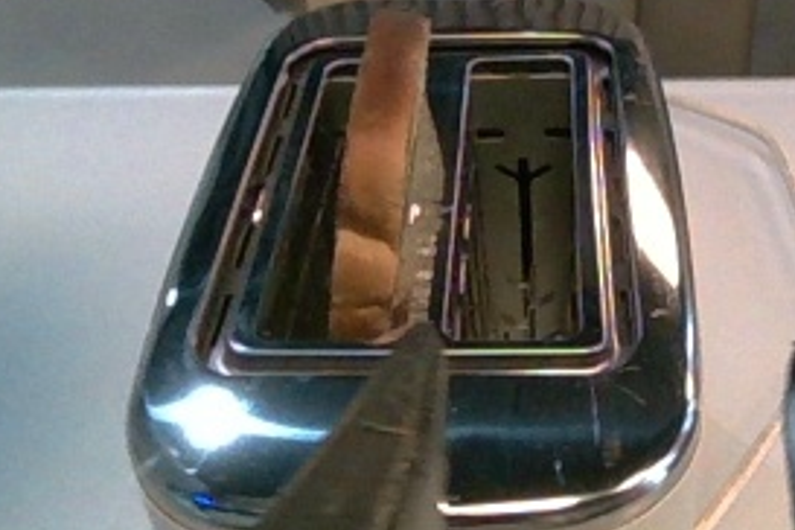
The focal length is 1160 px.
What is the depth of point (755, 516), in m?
0.485
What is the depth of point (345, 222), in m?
0.324
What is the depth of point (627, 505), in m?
0.278
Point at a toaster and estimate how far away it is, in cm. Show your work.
Location: (548, 452)
Edge pixels: (132, 396), (697, 396)
Size in pixels = 697 − 132 = 565 px
Real size ≈ 14.7 cm
Distance = focal length × real size / size in pixels = 1160 × 14.7 / 565 = 30.2 cm
